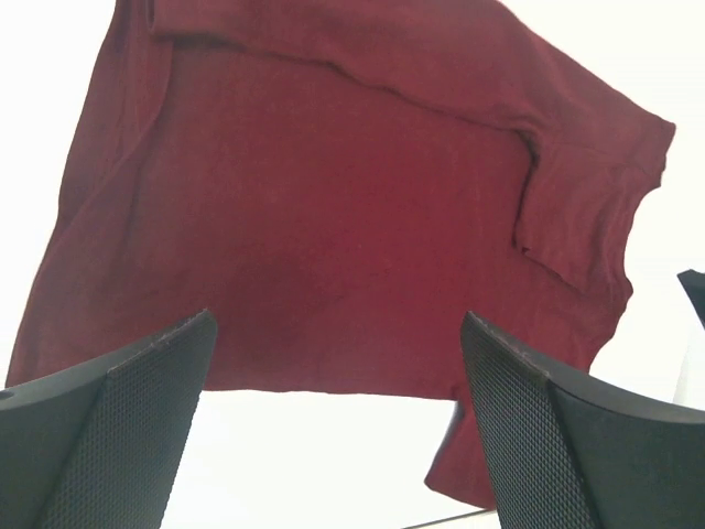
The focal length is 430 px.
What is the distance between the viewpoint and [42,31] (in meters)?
0.220

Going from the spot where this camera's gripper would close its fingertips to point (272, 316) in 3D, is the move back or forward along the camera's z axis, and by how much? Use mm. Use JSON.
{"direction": "forward", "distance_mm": 161}

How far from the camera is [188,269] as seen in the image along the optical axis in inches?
10.84

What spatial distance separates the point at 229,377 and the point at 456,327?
21.5 cm

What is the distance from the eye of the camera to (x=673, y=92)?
0.555 metres

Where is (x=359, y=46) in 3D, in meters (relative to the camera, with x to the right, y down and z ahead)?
(0.005, -0.157, 0.305)

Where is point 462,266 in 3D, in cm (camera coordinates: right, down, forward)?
(10.1, -0.2, 40.1)

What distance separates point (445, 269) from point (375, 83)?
0.169 m

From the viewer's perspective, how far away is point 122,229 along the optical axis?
0.826 ft

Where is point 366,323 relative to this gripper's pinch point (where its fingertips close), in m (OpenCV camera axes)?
(0.017, 0.028, 0.205)

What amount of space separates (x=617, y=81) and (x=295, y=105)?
0.404 metres

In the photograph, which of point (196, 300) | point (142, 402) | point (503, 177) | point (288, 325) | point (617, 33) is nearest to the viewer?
point (142, 402)

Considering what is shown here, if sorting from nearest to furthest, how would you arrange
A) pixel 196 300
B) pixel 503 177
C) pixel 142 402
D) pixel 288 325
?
pixel 142 402 → pixel 196 300 → pixel 288 325 → pixel 503 177

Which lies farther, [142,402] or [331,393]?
[331,393]

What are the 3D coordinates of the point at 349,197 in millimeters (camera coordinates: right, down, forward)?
(-2, -53, 327)

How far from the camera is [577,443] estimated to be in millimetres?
70

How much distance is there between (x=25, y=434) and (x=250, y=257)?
0.235 meters

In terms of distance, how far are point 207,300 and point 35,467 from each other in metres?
0.224

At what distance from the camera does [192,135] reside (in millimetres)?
263

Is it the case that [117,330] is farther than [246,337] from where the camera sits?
No

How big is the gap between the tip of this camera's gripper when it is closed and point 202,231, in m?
0.160

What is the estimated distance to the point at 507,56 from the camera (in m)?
0.380

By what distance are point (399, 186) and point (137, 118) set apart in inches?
7.58

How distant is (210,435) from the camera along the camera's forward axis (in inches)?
11.88

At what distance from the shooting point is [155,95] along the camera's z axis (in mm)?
247

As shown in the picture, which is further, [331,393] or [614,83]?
[614,83]

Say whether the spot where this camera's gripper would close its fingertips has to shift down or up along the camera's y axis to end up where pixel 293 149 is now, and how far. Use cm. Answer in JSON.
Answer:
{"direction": "up", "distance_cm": 9.9}
